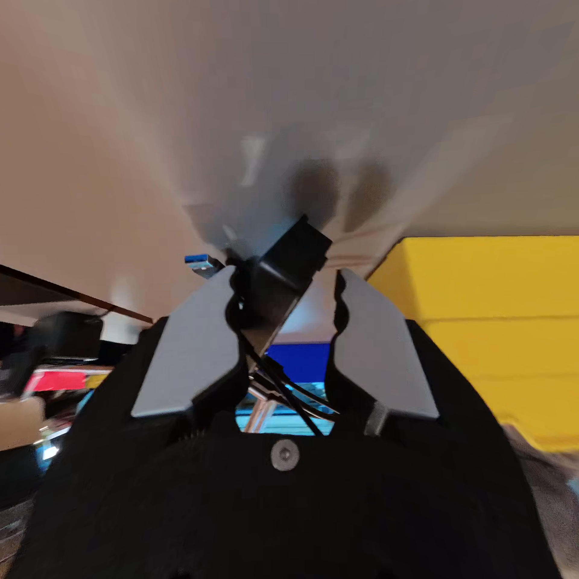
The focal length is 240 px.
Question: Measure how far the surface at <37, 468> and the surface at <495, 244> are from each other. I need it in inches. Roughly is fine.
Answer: approximately 77 inches

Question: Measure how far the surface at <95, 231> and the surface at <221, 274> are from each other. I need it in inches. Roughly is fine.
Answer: approximately 3 inches

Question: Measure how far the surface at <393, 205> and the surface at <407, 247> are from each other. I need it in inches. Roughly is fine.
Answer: approximately 1 inch

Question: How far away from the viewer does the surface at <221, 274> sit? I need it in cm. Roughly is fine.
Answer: approximately 12 centimeters

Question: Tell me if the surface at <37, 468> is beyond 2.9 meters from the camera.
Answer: no

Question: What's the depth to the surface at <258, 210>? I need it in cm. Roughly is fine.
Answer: approximately 12 centimeters

